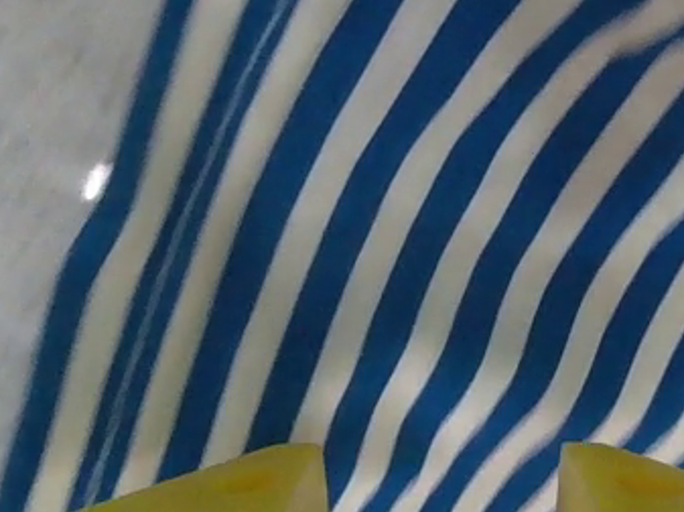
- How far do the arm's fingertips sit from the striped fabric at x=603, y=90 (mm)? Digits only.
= 50
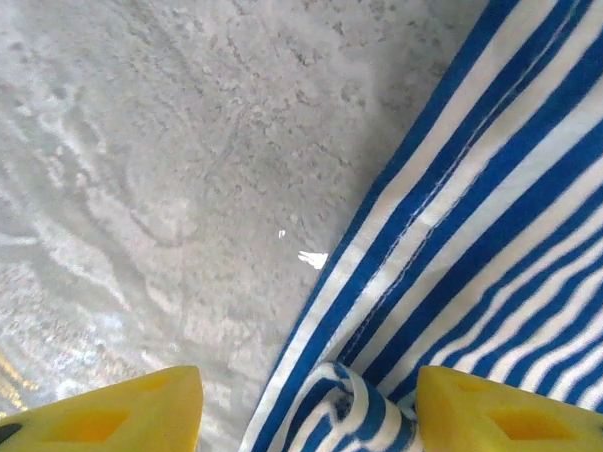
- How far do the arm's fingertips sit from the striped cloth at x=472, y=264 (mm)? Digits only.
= 50
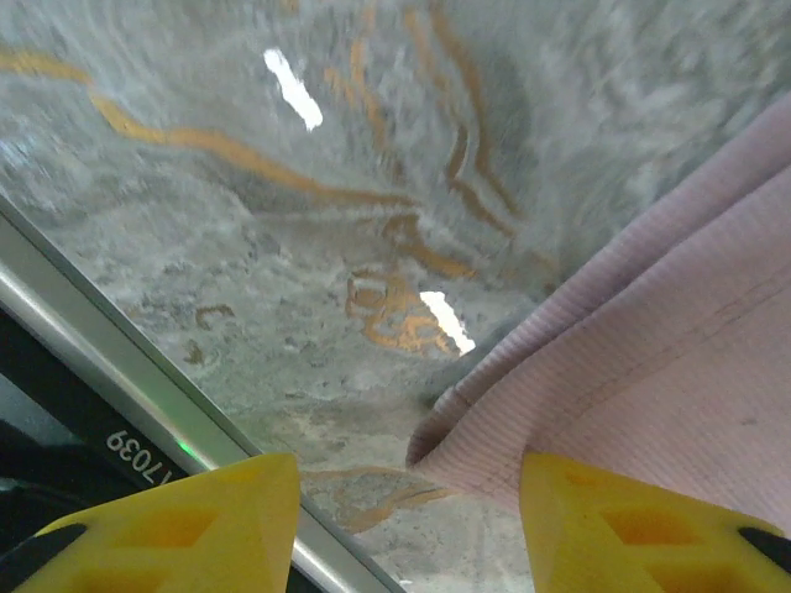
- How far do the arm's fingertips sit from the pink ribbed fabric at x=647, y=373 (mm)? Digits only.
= 48
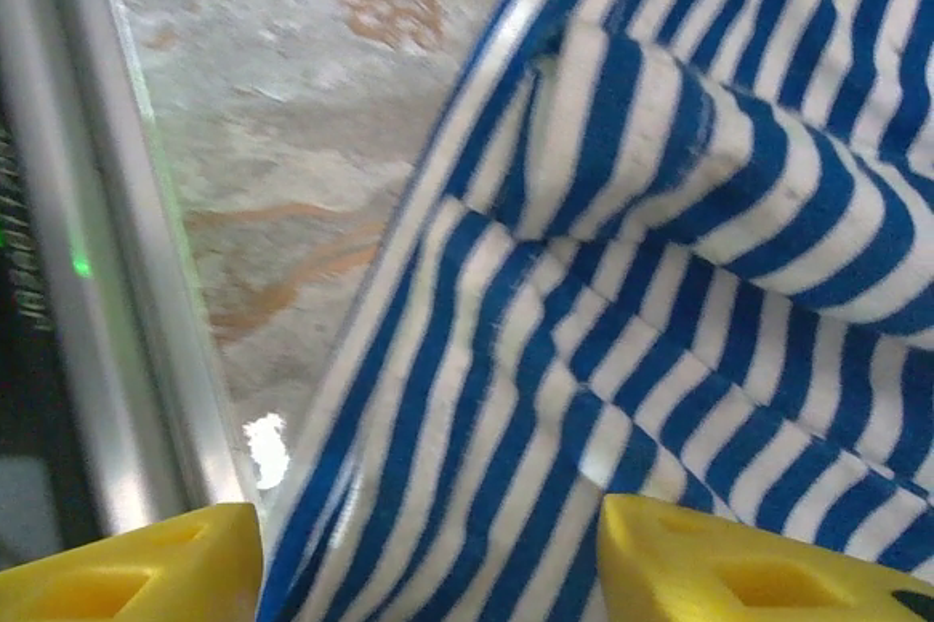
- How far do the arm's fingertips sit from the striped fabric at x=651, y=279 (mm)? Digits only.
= 56
